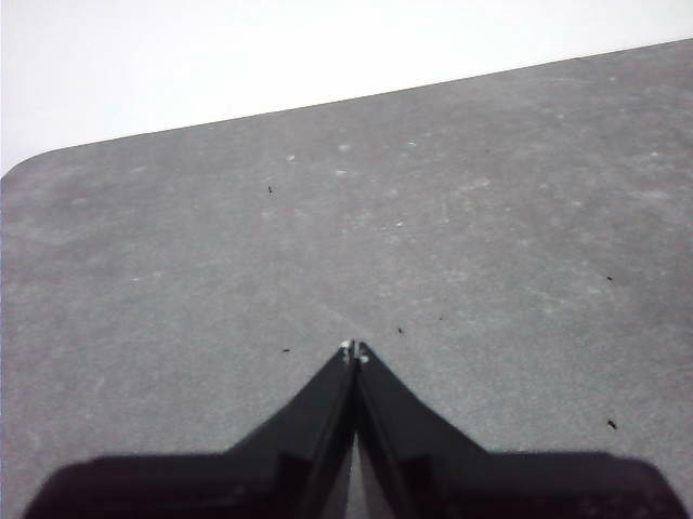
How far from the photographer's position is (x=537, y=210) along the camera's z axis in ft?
1.359

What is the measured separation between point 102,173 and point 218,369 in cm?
41.6

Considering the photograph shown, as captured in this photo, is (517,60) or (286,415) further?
(517,60)

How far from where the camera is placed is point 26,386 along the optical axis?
0.307 m

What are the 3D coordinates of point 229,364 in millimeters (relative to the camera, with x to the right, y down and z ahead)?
(-77, 65, 303)

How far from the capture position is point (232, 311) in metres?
0.346

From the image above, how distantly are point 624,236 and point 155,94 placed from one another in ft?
2.026

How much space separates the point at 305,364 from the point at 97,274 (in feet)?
0.728

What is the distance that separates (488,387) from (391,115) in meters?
0.480

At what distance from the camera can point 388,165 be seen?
52.9cm

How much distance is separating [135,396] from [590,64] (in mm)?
770

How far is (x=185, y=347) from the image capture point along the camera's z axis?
32.1 centimetres

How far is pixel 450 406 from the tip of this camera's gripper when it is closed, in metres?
0.145

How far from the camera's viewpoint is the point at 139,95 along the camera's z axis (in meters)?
0.689

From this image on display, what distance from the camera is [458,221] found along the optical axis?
41.6 centimetres

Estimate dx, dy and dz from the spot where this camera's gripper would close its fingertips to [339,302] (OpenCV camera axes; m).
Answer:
(-0.011, 0.003, 0.210)

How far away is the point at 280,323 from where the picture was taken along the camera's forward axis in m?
0.330

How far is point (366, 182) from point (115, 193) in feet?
0.926

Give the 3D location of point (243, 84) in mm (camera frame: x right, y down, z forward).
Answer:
(-160, -252, 707)

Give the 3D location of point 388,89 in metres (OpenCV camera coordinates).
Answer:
(0.051, -0.262, 0.752)

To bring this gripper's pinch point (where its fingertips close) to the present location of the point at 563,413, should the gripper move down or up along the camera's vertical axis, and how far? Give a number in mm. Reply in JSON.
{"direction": "down", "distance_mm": 50}

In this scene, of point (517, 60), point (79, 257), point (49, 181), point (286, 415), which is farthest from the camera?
point (517, 60)

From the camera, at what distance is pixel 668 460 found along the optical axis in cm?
22.2

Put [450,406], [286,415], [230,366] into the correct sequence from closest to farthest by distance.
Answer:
[286,415], [450,406], [230,366]

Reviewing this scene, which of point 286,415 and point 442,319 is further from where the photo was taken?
point 442,319

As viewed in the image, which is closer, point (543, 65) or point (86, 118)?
point (86, 118)

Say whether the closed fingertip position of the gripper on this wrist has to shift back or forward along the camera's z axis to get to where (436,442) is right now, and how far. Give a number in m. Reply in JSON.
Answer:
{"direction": "back", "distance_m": 0.051}
